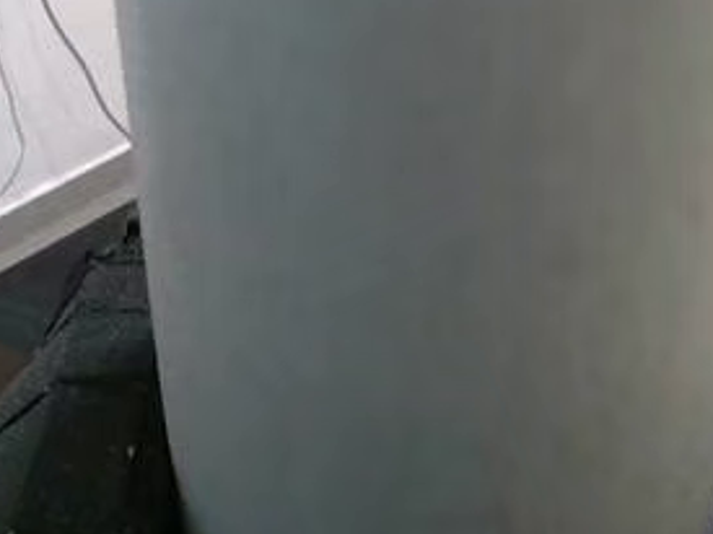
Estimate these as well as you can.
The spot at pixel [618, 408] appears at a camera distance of 5.7 centimeters.
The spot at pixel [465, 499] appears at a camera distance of 5.8 centimeters.
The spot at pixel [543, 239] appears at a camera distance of 5.3 centimeters.
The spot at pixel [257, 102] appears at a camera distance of 5.3 centimeters.
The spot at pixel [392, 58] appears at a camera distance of 5.1 centimeters.
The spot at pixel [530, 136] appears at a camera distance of 5.2 centimeters.
